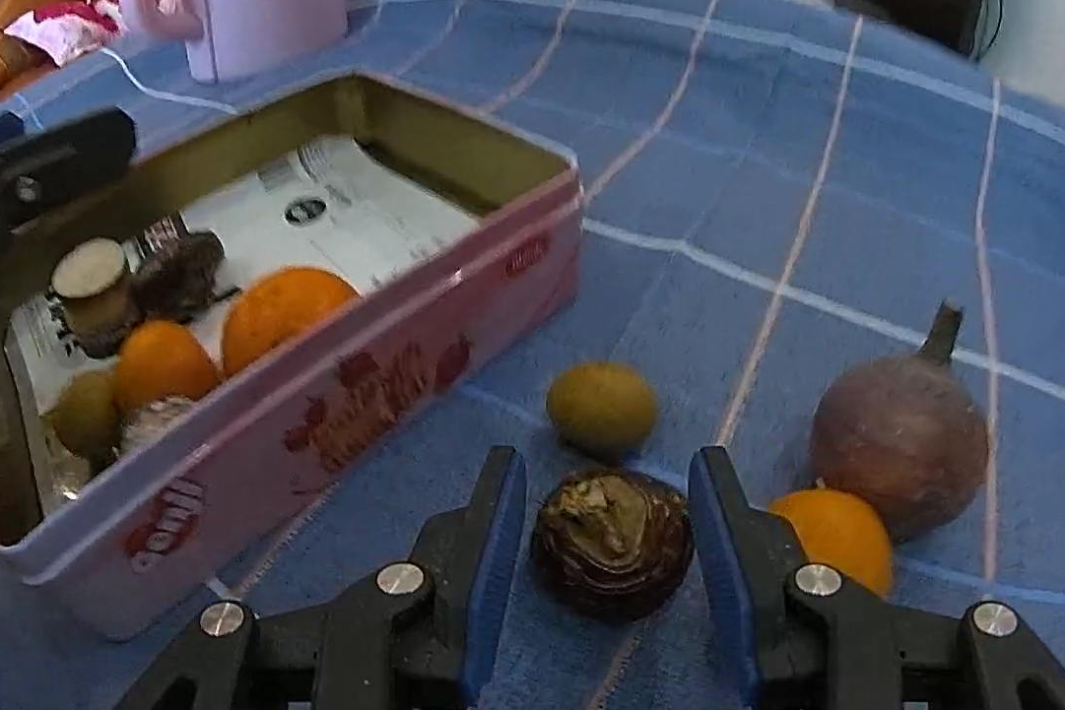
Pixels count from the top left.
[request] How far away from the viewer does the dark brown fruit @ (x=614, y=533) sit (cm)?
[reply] approx. 12.2 cm
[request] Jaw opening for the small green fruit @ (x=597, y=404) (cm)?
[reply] approx. 2.8 cm
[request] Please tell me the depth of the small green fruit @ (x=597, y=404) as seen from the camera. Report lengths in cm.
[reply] approx. 15.1 cm
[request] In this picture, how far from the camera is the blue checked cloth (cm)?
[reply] approx. 28.0 cm
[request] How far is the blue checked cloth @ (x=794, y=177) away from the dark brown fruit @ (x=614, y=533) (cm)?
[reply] approx. 21.3 cm
